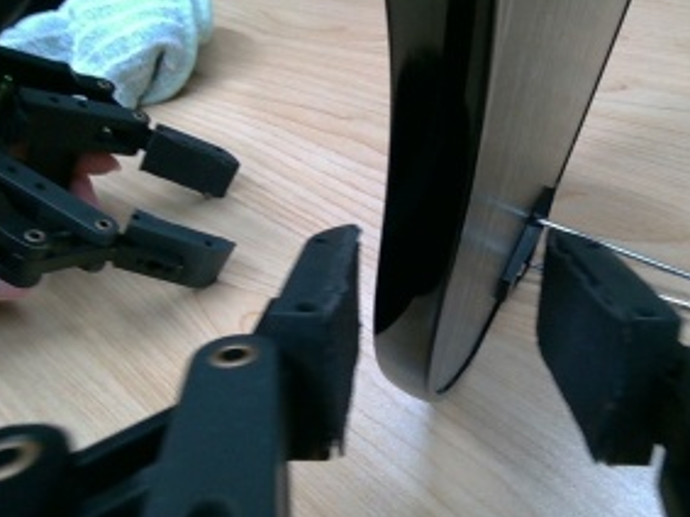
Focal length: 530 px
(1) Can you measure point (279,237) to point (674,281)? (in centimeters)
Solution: 16.1
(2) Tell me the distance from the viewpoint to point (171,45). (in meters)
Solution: 0.332
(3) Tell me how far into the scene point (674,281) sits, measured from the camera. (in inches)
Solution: 7.1
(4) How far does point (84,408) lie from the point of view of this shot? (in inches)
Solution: 7.7
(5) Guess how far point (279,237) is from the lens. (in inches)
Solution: 9.5
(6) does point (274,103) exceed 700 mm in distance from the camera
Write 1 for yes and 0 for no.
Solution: 0
